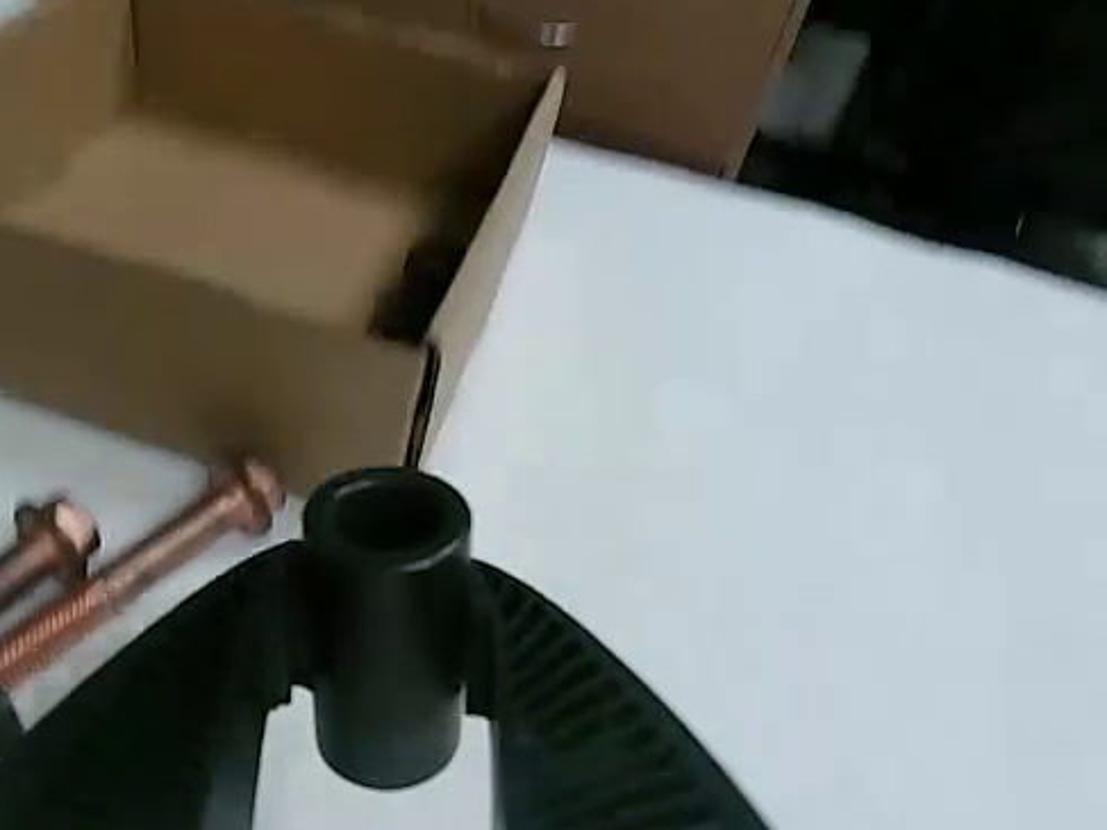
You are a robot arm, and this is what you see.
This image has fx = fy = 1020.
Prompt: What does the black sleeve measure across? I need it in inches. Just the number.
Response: 0.7

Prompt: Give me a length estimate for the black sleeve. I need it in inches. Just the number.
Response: 1.7

